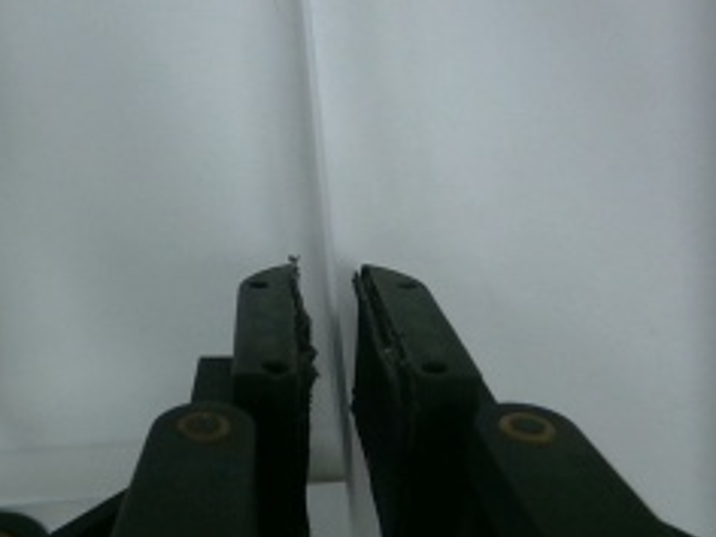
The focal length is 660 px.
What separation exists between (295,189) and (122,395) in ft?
0.148

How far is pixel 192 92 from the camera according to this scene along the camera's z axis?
0.393ft

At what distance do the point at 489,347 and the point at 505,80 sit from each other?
49mm

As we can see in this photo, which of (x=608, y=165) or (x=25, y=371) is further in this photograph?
(x=608, y=165)

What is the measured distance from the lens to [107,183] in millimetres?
119

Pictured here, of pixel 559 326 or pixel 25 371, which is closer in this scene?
pixel 25 371

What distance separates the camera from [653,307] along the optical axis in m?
0.130

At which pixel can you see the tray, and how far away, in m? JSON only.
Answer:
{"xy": [83, 174], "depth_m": 0.119}

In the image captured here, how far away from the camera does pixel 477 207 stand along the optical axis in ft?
0.414

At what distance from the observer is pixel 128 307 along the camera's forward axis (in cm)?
11.7

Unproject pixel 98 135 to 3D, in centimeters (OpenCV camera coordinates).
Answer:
(-4.9, -2.5, 11.9)

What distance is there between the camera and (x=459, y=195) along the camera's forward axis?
4.92 inches

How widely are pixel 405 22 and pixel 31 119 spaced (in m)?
0.071

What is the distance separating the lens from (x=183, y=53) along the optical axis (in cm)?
11.9

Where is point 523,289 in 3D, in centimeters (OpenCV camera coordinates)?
(3.0, 0.4, 12.8)

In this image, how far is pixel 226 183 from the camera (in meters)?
0.116

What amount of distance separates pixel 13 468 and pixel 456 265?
0.265 feet
